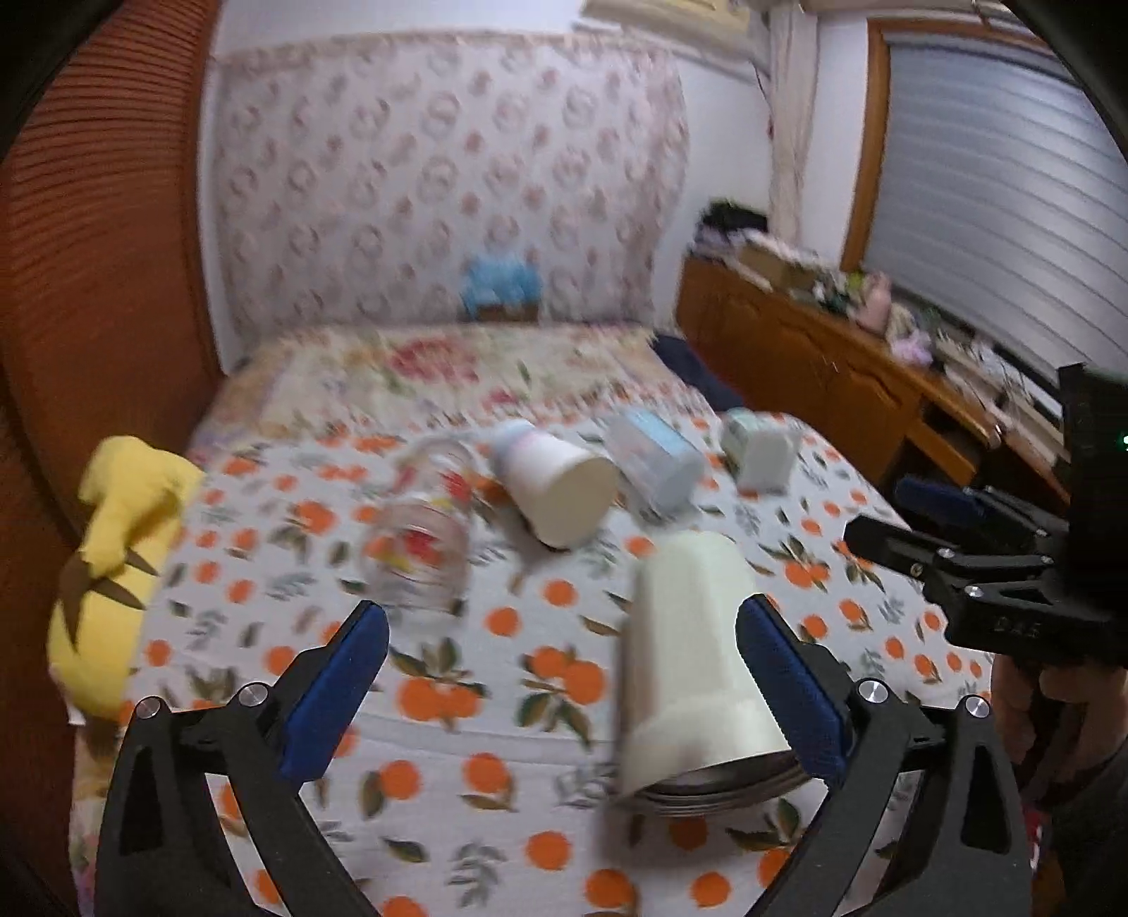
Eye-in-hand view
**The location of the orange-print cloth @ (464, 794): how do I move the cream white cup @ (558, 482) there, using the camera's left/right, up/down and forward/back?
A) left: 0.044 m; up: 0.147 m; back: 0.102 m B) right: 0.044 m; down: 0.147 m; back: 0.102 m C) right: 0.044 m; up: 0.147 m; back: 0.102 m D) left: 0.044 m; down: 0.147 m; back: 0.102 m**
D) left: 0.044 m; down: 0.147 m; back: 0.102 m

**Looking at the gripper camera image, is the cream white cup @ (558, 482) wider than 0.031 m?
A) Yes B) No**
A) Yes

